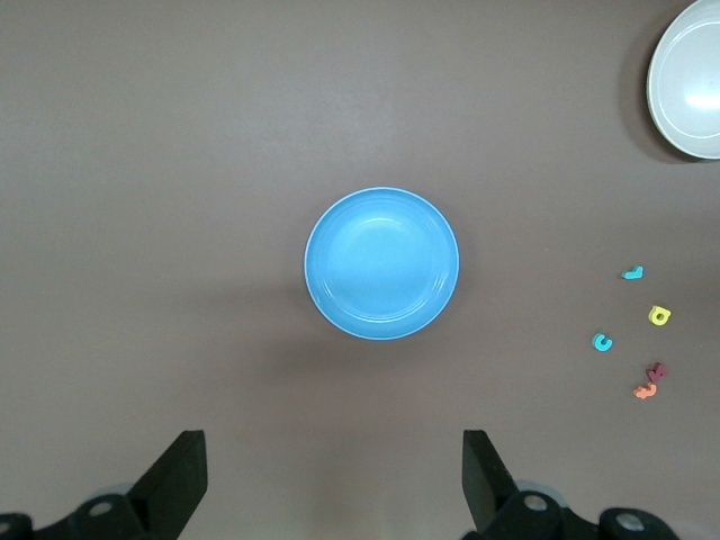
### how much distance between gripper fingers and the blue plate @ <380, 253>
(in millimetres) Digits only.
418

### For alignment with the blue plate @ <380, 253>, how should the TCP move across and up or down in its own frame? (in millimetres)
right: 32, up: 54

